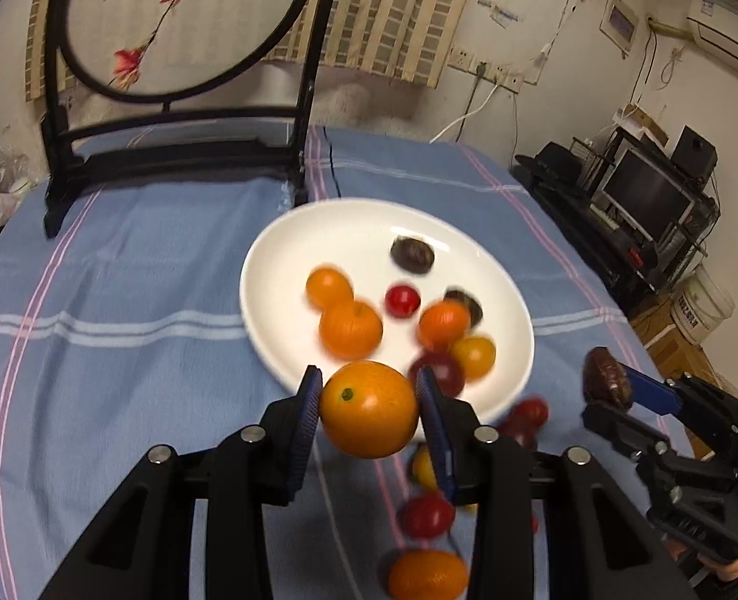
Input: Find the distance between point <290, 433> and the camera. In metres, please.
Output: 0.080 m, roughly.
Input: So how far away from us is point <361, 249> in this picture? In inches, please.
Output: I'd estimate 12.6 in.
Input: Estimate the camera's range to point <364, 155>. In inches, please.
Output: Roughly 19.8 in from the viewpoint.
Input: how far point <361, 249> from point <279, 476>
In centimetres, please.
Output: I get 27.0 cm.
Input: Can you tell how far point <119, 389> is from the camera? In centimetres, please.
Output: It's about 16.6 cm away.
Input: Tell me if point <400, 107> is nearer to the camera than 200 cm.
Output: yes
